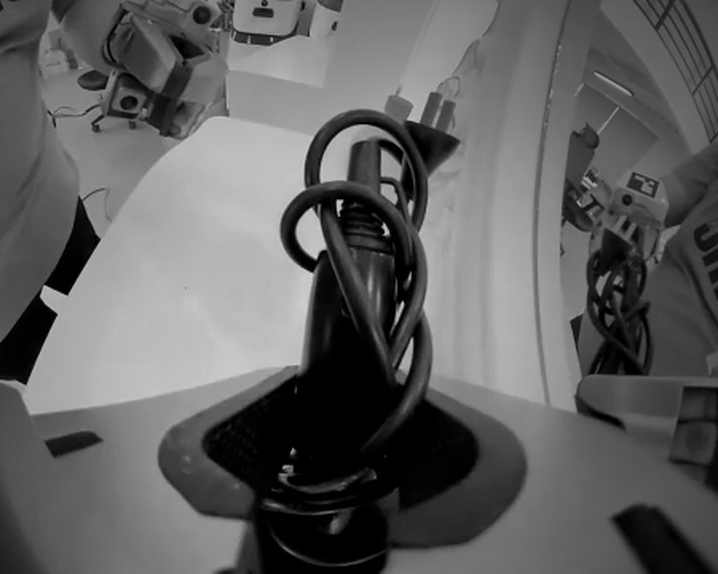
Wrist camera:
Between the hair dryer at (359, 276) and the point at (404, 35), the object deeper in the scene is the point at (404, 35).
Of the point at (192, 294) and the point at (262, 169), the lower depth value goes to the point at (192, 294).
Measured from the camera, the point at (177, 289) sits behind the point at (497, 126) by 10.5 cm.
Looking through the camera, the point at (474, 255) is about 14.5 cm away.
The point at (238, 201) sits 30.7 cm from the camera.
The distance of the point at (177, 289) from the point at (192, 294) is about 1.9 cm.
